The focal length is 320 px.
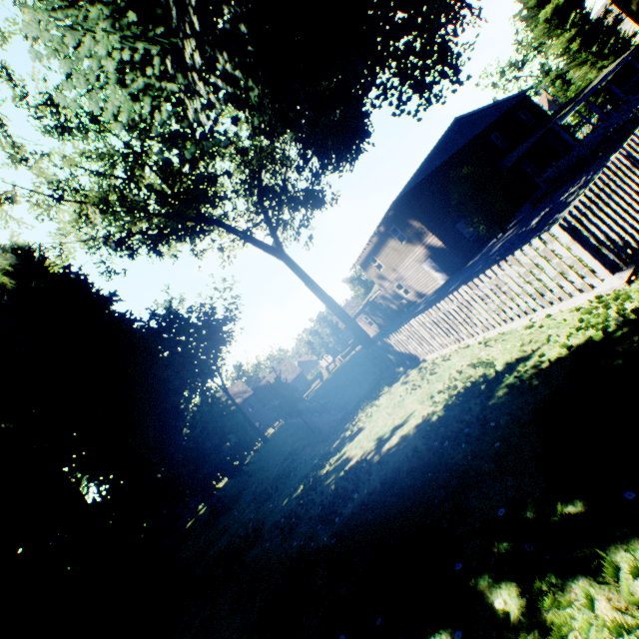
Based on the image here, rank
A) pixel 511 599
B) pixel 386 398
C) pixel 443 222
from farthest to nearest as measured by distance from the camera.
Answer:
pixel 443 222 > pixel 386 398 > pixel 511 599

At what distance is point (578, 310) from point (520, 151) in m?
26.2

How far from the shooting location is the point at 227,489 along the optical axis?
28484 millimetres

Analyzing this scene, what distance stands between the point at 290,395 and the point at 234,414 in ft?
17.7

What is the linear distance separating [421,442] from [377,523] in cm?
169

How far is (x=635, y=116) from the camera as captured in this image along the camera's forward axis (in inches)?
558

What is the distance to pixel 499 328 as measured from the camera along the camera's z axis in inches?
285

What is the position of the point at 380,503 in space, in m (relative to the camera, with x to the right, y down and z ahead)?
(0.97, 2.91, 5.04)

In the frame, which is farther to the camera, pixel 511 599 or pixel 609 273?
pixel 609 273

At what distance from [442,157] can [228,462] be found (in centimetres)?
2936

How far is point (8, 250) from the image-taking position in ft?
77.8

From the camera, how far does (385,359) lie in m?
12.8

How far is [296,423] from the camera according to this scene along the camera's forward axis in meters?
29.8

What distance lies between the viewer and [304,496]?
28.7ft

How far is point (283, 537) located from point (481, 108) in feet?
114

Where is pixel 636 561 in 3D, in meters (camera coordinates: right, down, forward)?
(2.06, 1.57, 2.07)

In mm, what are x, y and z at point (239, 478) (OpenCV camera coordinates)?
(-7189, 14244, 28578)

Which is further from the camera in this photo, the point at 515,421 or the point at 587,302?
the point at 587,302

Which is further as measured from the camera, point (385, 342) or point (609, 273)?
point (385, 342)

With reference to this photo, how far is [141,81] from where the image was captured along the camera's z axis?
956cm

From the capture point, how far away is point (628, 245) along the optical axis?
518 cm

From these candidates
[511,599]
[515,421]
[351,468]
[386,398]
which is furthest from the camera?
[386,398]

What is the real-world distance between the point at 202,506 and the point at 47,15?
36873 mm
